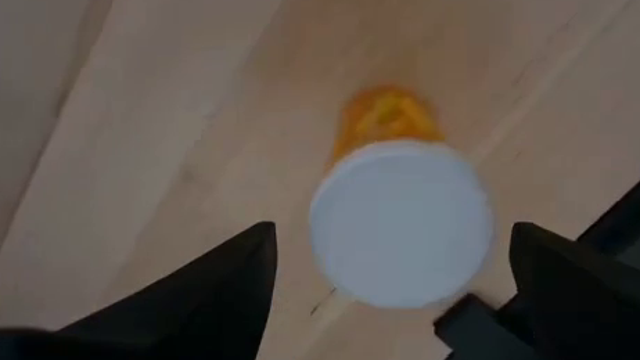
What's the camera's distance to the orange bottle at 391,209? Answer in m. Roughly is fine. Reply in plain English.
0.11 m or so.
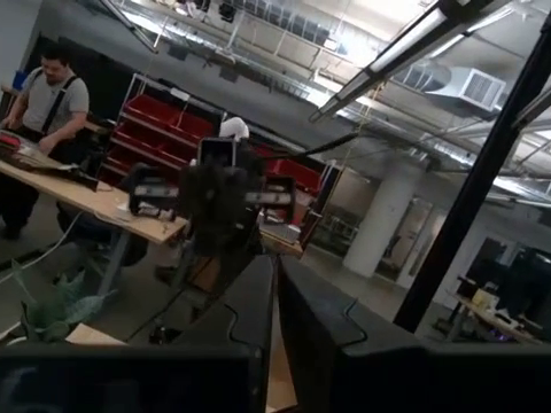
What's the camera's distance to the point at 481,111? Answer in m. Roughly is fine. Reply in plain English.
4.09 m or so.
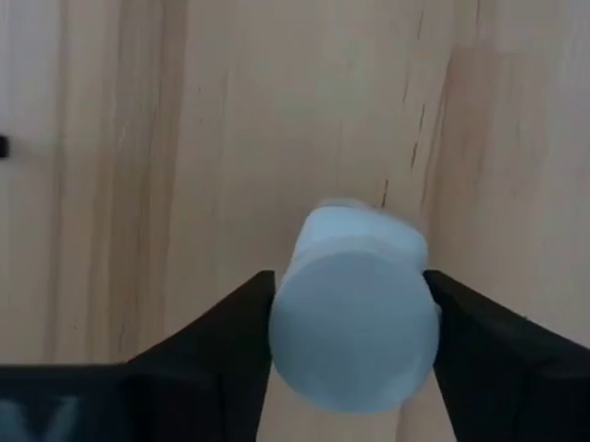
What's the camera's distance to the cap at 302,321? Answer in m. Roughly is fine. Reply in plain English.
0.09 m or so.
